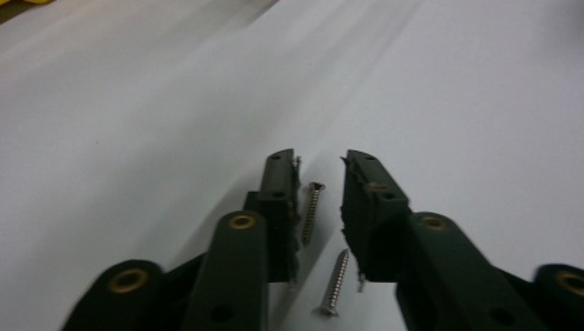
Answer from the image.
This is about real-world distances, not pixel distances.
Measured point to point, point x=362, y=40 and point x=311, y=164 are 8.2 cm apart.
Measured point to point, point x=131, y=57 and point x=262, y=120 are 6.7 cm apart.
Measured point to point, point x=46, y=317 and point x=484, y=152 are 18.5 cm apart.
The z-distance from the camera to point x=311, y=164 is 12.6 cm.
